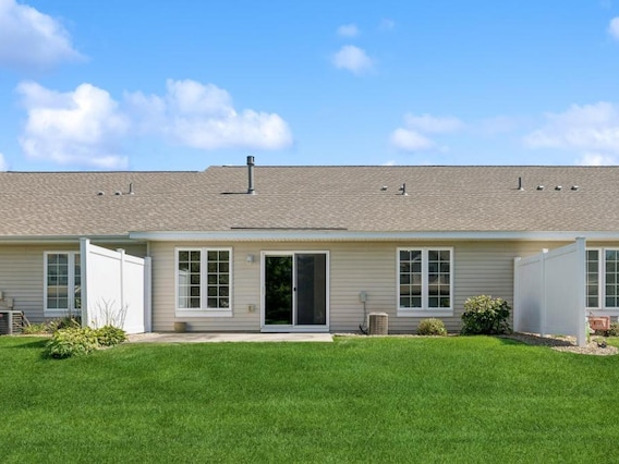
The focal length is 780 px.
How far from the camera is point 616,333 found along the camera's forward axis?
17504 mm

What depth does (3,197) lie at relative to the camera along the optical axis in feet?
73.9

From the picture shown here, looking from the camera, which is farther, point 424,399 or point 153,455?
point 424,399

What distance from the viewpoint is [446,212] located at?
65.1 feet

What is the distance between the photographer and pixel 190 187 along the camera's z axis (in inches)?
903

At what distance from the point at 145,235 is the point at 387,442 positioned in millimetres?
10447

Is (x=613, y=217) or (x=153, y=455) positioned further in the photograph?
(x=613, y=217)

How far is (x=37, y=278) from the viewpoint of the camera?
19.6 m

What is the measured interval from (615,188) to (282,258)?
10216mm

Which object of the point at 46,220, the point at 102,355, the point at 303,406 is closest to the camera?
the point at 303,406

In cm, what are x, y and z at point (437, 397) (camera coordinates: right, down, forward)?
(184, 237, 1116)

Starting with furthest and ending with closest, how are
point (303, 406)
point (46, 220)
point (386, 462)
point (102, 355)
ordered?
point (46, 220), point (102, 355), point (303, 406), point (386, 462)

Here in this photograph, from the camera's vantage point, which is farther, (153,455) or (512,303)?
(512,303)

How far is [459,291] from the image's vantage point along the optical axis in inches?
731

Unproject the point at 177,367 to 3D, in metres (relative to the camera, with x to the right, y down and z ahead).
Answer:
(-2.19, 2.24, 12.89)

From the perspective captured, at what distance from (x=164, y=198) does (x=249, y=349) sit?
895 cm

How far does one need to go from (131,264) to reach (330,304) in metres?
4.77

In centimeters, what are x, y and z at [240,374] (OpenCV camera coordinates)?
(-110, 227, 1243)

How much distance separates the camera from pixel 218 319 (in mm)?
18755

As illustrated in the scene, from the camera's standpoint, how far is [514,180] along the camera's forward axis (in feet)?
76.4

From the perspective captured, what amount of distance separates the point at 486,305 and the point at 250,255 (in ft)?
18.6

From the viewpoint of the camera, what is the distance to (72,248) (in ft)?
64.5

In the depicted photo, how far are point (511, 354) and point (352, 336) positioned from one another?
171 inches
